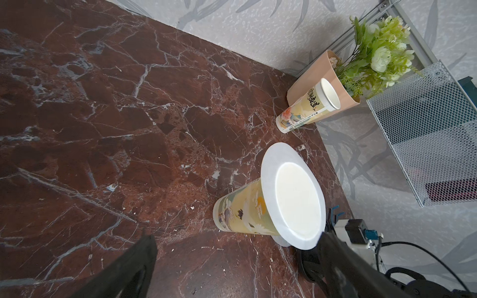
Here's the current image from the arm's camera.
Q1. How much further along its pointing direction must the tool tip go to reach the level of the cup at pixel (318,102)? Give it in m.
A1. 0.383

Q2. The cup at pixel (318,102) sits on which side of the fingers, left or right?
A2. right

